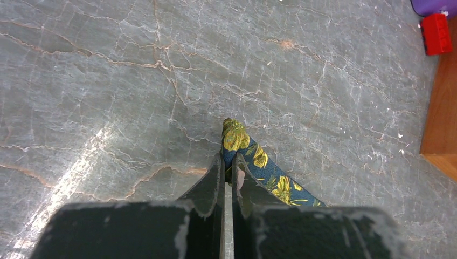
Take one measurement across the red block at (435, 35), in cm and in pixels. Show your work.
Real span ≈ 6.5 cm
Opposite edges: (432, 15), (439, 53)
Apparent span = √((439 − 432)² + (53 − 15)²) = 39 px
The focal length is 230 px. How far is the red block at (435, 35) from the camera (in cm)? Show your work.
Depth = focal length × real span / apparent span = 230 × 6.5 / 39 = 38.3 cm
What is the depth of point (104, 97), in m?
0.19
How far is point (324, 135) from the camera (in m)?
0.29
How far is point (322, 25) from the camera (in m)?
0.30
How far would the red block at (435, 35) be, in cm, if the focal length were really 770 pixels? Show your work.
Depth = focal length × real span / apparent span = 770 × 6.5 / 39 = 128.3 cm
